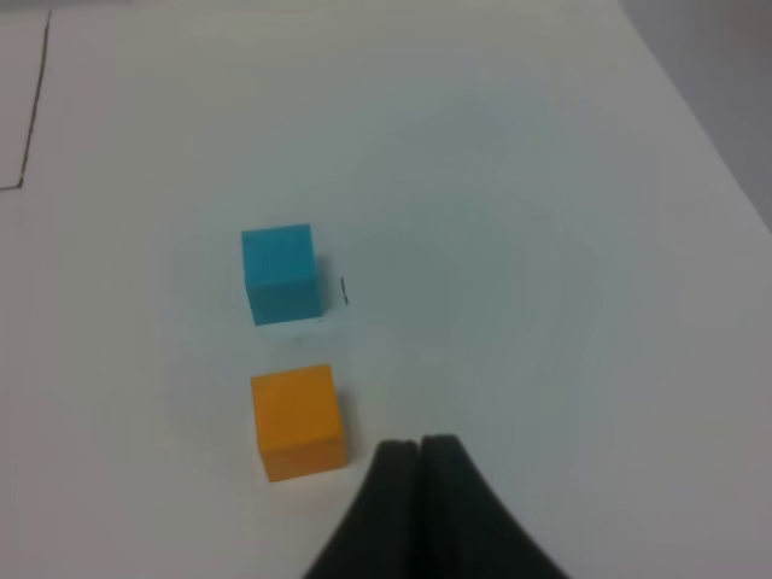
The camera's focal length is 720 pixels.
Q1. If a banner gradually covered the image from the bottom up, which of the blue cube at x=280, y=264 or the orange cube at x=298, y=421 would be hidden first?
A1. The orange cube.

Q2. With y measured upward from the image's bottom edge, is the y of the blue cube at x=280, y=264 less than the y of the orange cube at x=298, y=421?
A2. No.

